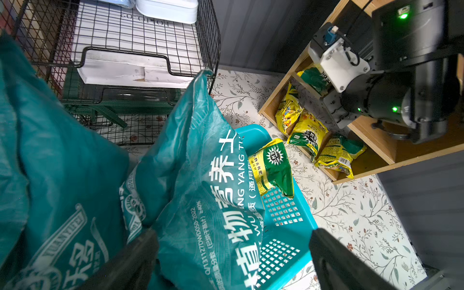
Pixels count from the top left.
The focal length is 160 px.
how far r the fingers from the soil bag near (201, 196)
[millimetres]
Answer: About 78 millimetres
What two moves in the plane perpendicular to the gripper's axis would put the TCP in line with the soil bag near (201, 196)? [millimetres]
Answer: Left by 31 millimetres / down by 31 millimetres
